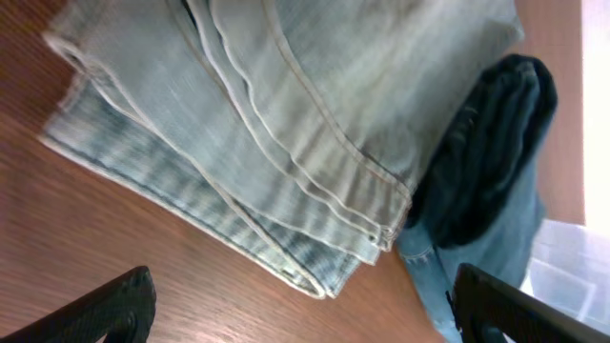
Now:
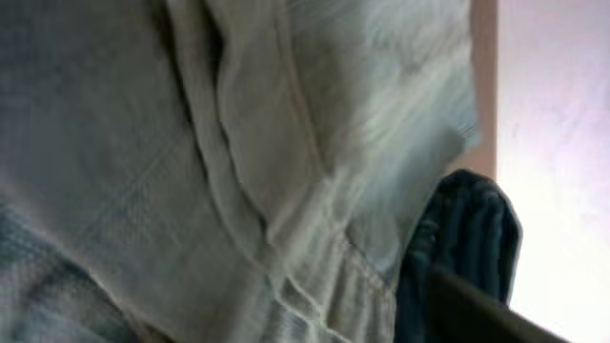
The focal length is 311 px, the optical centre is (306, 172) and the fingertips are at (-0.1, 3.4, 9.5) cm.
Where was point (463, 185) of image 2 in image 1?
[507, 69]
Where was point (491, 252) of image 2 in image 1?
[519, 127]
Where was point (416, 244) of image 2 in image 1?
[455, 126]
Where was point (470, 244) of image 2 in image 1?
[502, 123]
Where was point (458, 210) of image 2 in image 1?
[496, 94]
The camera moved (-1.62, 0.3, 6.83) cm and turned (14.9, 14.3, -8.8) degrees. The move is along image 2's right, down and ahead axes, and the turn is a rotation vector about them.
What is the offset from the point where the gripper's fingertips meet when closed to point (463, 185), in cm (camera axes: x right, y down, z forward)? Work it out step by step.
Match in image 1: (507, 69)
Lens distortion: small
Corrected for the turn = (507, 69) rotated by (-14.9, -14.3, 8.8) degrees = (411, 181)
Shift in x = 411 − 463 = -52 px
Pixels from centre = 411 − 306 = 105 px
Depth = (focal length × move right − pixels from centre × move ahead) / shift = (311 × (-1.62) − 105 × 6.83) / (-52) = (-503.82 − 717.15) / (-52) = -1220.97 / (-52) = 23.5 cm
Right of the camera = (x − centre x) × depth / focal length = (463 − 306) × 23.5 / 311 = 11.9 cm
Down from the camera = (y − centre y) × depth / focal length = (185 − 172) × 23.5 / 311 = 1.0 cm
From the fingertips = (right, down, depth) − fingertips = (11.9, 1.0, 23.5) − (-0.1, 3.4, 9.5) = (12.0, -2.4, 14.0) cm
Would closing now pinch that exact spot? no
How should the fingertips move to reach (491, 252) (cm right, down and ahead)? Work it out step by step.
Match in image 1: (519, 127)
Lens distortion: small
Corrected for the turn = (519, 127) rotated by (-14.9, -14.3, 8.8) degrees = (419, 233)
Shift in x = 419 − 491 = -72 px
Pixels from centre = 419 − 306 = 113 px
Depth = (focal length × move right − pixels from centre × move ahead) / shift = (311 × (-1.62) − 113 × 6.83) / (-72) = (-503.82 − 771.79) / (-72) = -1275.61 / (-72) = 17.7 cm
Right of the camera = (x − centre x) × depth / focal length = (491 − 306) × 17.7 / 311 = 10.5 cm
Down from the camera = (y − centre y) × depth / focal length = (252 − 172) × 17.7 / 311 = 4.6 cm
From the fingertips = (right, down, depth) − fingertips = (10.5, 4.6, 17.7) − (-0.1, 3.4, 9.5) = (10.6, 1.2, 8.2) cm
Would closing now pinch that exact spot? no
